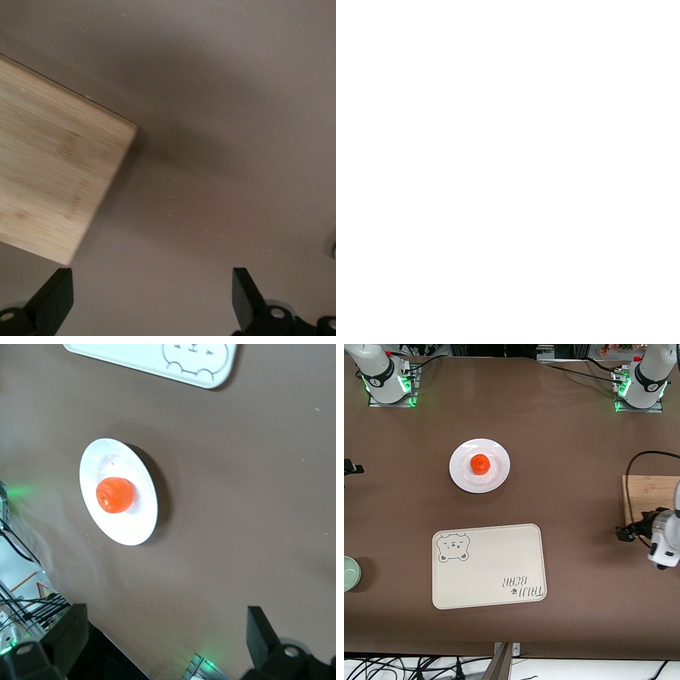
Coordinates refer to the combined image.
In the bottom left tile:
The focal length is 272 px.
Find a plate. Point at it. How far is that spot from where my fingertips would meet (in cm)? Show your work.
Where the fingertips would meet: pixel (169, 611), depth ~ 16.4 cm
Plate: pixel (124, 527), depth ~ 59.2 cm
Ahead = object depth - fingertip depth = 59.2 - 16.4 = 42.8 cm
Right of the fingertips ~ -12.7 cm
Down from the fingertips ~ -2.8 cm
Straight-line distance = sqrt(ahead**2 + right**2 + down**2) = sqrt(42.8**2 + (-12.7)**2 + (-2.8)**2) = 44.7 cm
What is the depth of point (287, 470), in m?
0.37
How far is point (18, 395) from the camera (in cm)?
69.7
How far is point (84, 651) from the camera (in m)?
0.92
